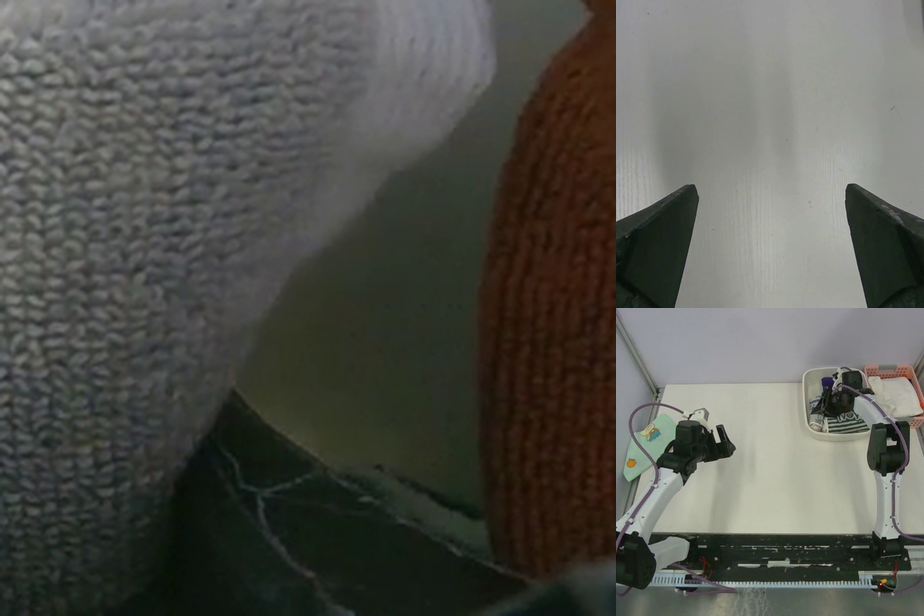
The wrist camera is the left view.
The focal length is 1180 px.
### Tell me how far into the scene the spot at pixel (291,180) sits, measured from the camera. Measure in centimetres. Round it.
Around 9 centimetres.

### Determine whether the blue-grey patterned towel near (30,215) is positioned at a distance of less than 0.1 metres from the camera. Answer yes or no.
Yes

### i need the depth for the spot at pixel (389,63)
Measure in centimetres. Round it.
Maybe 9 centimetres.

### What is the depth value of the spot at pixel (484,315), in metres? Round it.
Roughly 0.12 metres from the viewpoint.

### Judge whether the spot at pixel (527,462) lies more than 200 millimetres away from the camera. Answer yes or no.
No

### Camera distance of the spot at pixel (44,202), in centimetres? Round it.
It's 8 centimetres away.

